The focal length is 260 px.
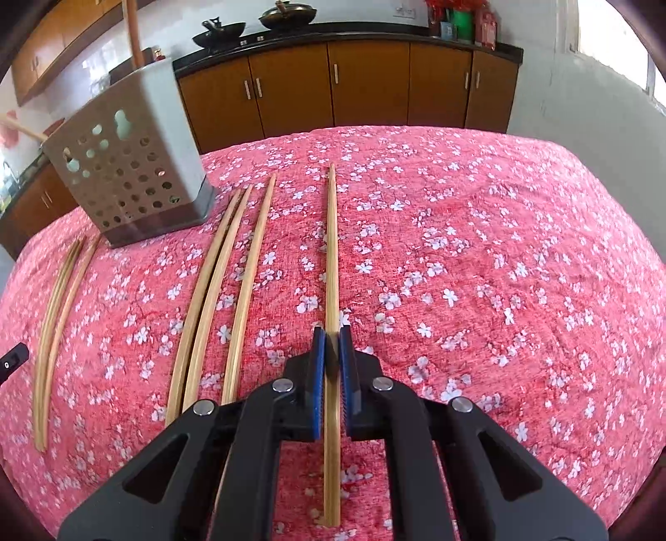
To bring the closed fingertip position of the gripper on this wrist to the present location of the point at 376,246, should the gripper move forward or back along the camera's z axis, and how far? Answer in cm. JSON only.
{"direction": "forward", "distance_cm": 4.1}

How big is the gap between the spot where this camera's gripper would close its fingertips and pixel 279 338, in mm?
30

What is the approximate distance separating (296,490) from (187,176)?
22.2 cm

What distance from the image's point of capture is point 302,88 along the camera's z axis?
1051mm

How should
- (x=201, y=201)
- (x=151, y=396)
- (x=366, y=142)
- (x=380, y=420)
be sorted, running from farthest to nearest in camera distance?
(x=366, y=142) → (x=201, y=201) → (x=151, y=396) → (x=380, y=420)

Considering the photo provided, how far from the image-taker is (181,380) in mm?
116

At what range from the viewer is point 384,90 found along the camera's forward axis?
42.85 inches

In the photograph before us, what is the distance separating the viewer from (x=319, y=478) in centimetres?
8.8

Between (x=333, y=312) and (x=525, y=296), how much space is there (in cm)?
12.7

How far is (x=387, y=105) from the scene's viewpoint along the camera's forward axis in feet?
3.80

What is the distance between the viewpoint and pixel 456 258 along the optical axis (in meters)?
0.16

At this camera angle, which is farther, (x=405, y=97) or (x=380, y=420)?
(x=405, y=97)

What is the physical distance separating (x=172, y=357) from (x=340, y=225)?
146mm

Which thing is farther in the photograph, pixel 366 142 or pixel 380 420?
pixel 366 142

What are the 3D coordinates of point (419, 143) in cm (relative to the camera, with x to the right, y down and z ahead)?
(10.4, -15.2, 27.0)

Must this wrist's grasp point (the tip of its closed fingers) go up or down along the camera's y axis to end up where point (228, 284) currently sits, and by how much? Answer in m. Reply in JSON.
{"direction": "up", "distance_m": 0.027}

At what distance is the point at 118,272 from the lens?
173mm

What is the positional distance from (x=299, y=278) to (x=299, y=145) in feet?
0.64

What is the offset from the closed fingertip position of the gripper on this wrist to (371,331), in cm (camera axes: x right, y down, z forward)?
(1.9, -0.5, 0.3)

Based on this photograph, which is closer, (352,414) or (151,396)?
(352,414)

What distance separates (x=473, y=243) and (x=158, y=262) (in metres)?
0.24

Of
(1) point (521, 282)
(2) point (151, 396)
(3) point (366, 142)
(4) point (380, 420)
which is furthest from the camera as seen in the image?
(3) point (366, 142)

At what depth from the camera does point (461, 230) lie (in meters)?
0.17

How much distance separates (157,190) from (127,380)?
0.15 meters

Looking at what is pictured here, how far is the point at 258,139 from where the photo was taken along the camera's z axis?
1.24m

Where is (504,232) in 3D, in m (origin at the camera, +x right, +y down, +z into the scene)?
(0.138, -0.031, 0.171)

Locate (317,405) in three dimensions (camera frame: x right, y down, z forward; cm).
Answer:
(-0.5, 4.2, 7.3)
